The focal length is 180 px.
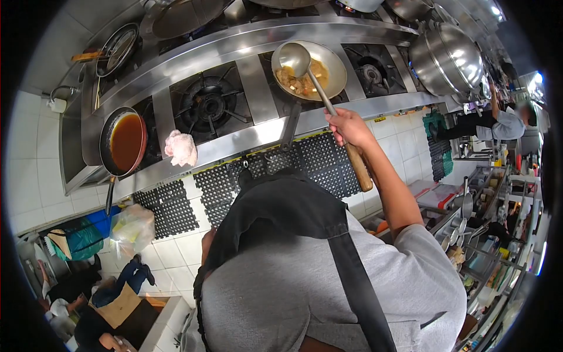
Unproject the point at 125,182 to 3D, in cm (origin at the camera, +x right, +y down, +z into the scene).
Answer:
(-71.4, 5.0, 60.1)

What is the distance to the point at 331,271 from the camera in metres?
0.17

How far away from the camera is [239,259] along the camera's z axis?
0.22 meters

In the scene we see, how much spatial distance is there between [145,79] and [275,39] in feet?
2.05

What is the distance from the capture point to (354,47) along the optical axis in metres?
0.66

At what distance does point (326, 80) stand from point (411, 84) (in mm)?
532

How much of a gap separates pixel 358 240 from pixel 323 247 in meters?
0.05

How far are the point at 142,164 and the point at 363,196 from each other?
1656mm

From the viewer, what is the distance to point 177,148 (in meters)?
0.56

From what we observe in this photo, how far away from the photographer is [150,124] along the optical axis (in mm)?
581

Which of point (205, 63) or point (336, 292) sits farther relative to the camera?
point (205, 63)

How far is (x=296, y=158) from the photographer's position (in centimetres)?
142.5

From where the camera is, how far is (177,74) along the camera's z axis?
23.94 inches

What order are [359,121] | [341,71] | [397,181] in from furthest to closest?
[341,71], [359,121], [397,181]

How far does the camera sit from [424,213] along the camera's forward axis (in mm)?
1035

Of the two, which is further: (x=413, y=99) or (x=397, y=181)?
(x=413, y=99)

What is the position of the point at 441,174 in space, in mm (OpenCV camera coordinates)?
(2030, 35, 1581)

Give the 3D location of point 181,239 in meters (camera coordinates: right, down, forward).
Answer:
(-0.873, 0.596, 1.339)

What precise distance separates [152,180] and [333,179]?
129.7 centimetres

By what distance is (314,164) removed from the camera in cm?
145.1

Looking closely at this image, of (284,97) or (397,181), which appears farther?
(284,97)

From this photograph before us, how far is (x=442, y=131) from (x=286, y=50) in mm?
2242

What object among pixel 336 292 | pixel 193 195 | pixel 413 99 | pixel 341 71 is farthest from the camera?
pixel 193 195
